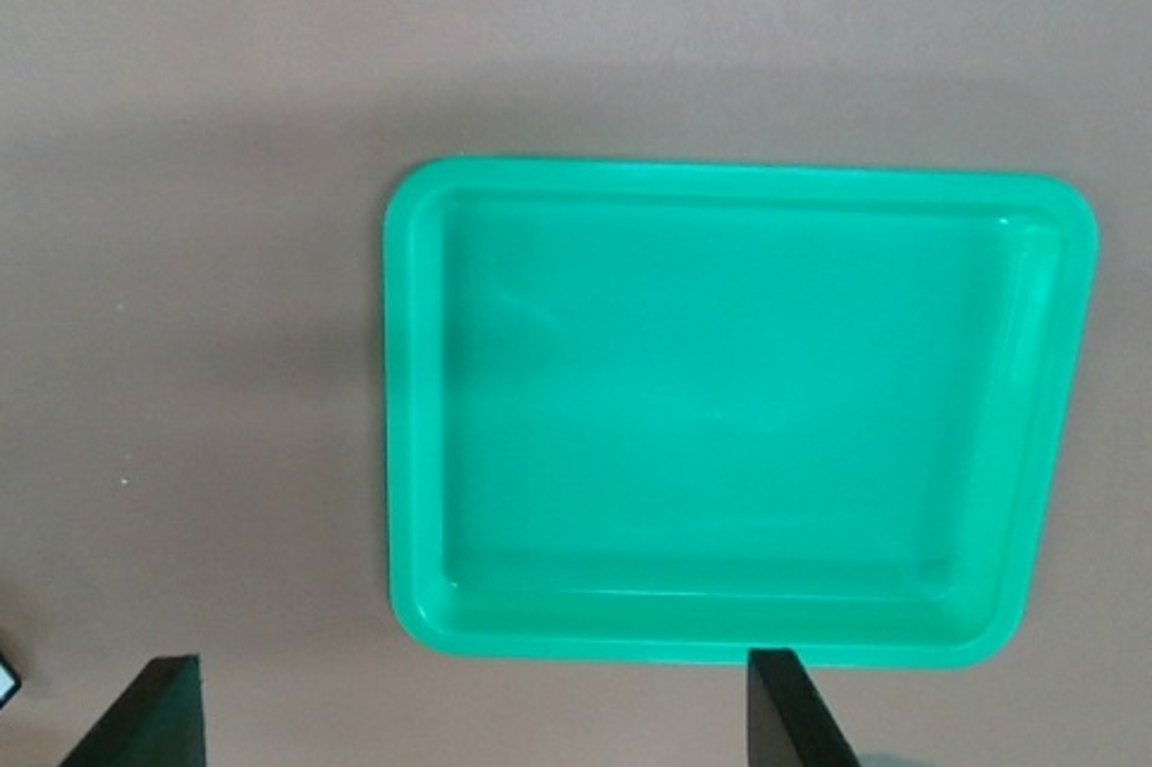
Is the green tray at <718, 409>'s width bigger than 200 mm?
Yes
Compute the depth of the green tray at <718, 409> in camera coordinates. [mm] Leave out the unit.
481
